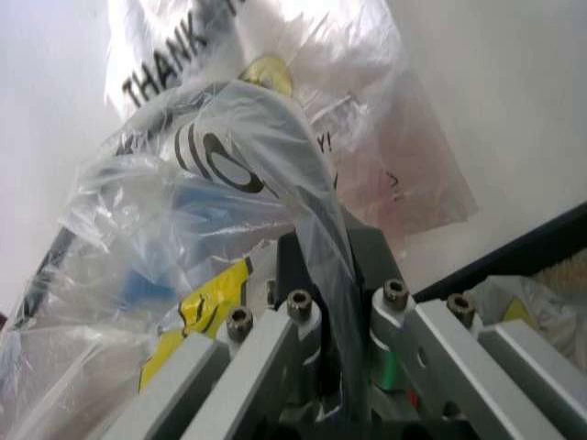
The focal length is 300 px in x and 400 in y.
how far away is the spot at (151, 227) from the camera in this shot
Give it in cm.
16 cm or so.
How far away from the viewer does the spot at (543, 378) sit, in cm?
Approximately 6 cm.
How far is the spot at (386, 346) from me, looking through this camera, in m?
Approximately 0.09 m.
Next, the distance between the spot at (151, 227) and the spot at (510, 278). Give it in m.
It's about 0.39 m.
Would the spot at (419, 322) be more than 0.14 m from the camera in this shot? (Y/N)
N
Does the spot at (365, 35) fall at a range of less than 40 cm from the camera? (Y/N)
Y
